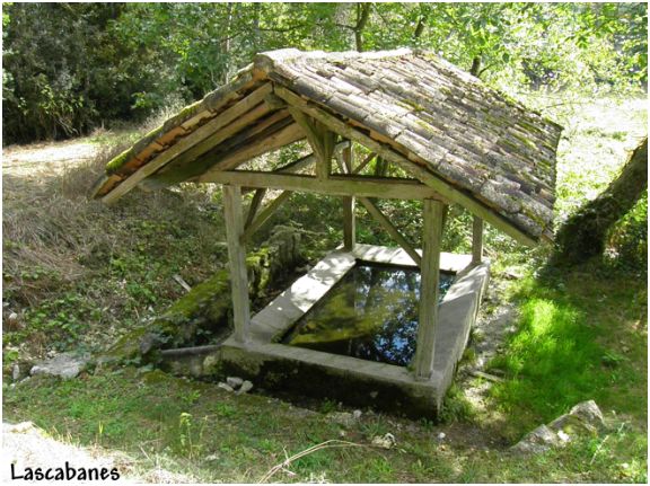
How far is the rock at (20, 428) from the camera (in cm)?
316.8
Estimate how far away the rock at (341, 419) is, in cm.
440.2
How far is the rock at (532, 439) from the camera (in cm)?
380.2
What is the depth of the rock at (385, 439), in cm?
407.4
